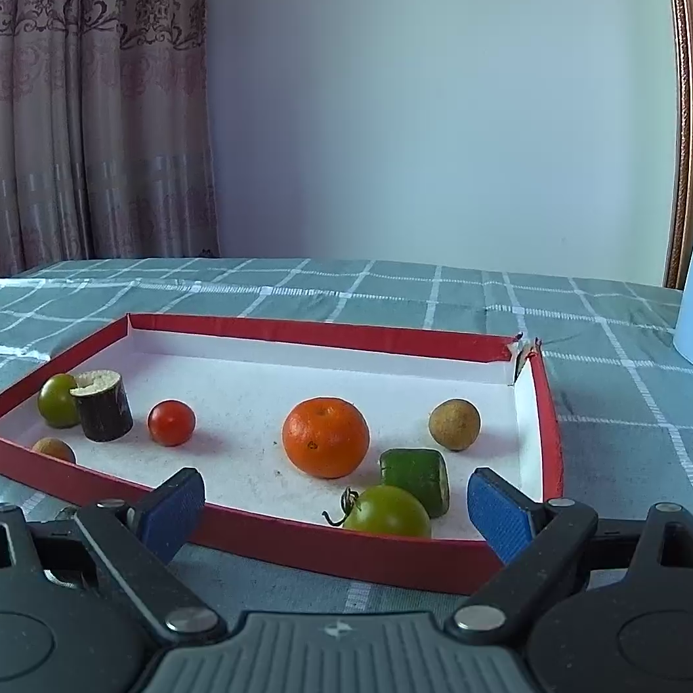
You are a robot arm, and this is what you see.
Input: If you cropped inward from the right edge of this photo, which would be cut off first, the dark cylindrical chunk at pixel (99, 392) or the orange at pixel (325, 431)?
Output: the orange
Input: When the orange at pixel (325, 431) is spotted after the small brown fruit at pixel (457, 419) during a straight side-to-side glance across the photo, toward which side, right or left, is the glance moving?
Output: left
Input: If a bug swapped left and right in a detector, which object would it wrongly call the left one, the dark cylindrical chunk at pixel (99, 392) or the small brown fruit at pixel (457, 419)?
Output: the small brown fruit
